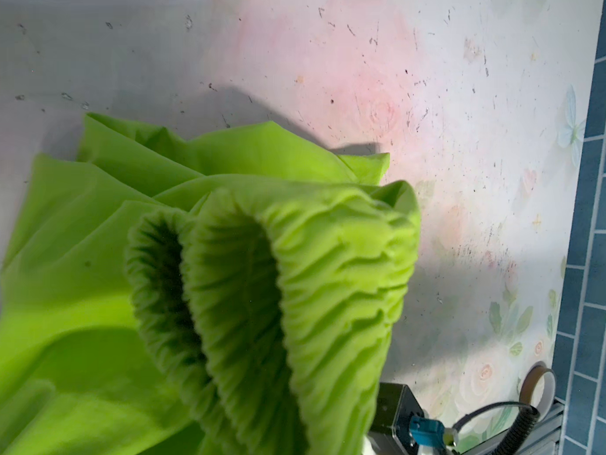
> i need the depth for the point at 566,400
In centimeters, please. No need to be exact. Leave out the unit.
53
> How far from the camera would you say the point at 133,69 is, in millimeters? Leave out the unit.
203
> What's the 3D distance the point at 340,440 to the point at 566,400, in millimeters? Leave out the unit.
743
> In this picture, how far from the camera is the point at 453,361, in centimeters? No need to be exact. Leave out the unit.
37
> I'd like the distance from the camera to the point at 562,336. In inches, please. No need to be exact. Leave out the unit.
22
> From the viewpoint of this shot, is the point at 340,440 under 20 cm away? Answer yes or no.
yes
